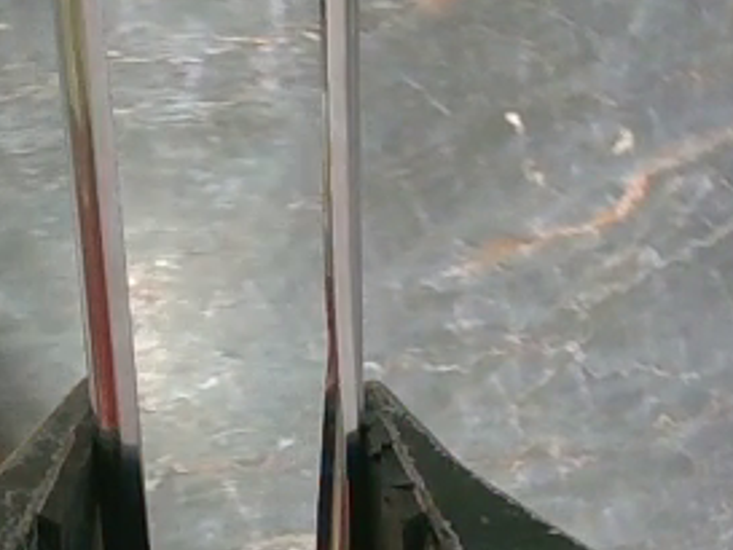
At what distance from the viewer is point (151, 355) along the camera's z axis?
37.8 centimetres

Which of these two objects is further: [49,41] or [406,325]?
[406,325]

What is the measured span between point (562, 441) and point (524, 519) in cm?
34.9

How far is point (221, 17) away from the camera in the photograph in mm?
368

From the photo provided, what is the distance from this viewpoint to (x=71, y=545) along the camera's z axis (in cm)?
10.0

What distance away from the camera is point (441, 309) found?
41.2cm

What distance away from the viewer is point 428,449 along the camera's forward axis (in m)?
0.117

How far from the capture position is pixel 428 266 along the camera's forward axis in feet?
1.337

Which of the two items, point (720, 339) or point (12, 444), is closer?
point (12, 444)

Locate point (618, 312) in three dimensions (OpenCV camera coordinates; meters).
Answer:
(0.100, 0.015, 0.437)

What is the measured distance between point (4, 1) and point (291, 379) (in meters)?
0.170

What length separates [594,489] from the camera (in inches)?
17.58

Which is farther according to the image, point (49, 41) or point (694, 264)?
point (694, 264)

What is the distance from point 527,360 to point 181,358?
139 mm

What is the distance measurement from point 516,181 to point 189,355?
142 millimetres

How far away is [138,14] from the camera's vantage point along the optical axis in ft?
1.175

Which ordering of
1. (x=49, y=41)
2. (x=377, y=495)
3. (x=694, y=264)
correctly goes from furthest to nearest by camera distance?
(x=694, y=264)
(x=49, y=41)
(x=377, y=495)

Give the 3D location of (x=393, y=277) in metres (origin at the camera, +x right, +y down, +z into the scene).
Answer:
(0.009, 0.001, 0.404)

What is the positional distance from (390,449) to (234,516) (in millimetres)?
294

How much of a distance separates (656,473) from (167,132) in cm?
24.8

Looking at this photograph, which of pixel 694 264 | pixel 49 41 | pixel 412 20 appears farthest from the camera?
pixel 694 264

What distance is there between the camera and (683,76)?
43.0 centimetres

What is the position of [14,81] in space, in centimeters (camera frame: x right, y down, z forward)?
(-12.0, -6.6, 34.8)
